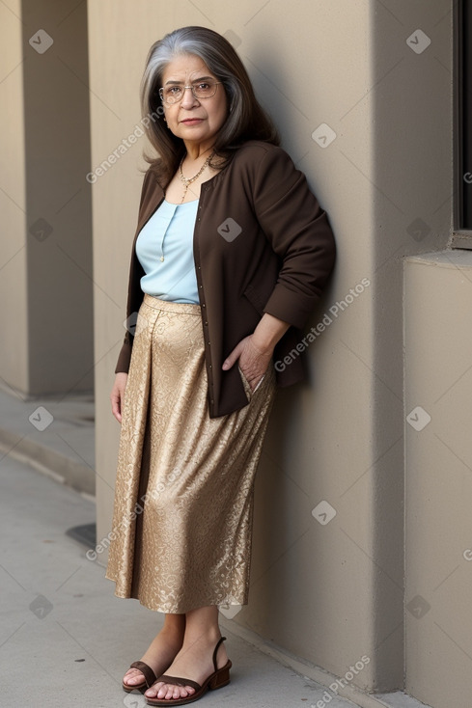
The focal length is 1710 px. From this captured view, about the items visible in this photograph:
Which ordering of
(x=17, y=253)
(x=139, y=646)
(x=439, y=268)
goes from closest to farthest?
(x=439, y=268) → (x=139, y=646) → (x=17, y=253)

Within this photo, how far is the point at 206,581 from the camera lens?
15.0 ft

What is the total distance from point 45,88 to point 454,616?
6.36m

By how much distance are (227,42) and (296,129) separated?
306mm

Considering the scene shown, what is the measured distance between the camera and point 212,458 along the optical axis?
449cm

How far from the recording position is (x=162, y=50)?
446 centimetres

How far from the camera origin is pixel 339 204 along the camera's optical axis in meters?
4.36

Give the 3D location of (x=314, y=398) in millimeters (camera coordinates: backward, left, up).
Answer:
(-4635, -212, -122)

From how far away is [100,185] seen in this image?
6359 millimetres

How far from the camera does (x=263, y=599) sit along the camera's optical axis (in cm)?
512

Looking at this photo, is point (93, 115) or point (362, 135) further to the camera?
point (93, 115)

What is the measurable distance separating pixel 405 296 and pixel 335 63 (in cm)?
62

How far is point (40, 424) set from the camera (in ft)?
30.4

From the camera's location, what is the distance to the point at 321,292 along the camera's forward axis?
4450 mm

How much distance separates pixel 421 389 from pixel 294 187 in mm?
612

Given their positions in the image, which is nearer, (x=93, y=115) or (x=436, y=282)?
(x=436, y=282)

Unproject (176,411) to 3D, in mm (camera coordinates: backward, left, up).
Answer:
(-4476, 157, -150)

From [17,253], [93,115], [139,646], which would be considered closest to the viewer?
[139,646]

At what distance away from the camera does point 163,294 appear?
4.57 meters

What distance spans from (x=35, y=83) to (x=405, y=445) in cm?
602

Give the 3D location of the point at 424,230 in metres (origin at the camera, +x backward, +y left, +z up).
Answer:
(-4.27, -0.47, 0.31)

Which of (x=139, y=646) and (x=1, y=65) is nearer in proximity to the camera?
(x=139, y=646)

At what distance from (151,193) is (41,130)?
210 inches
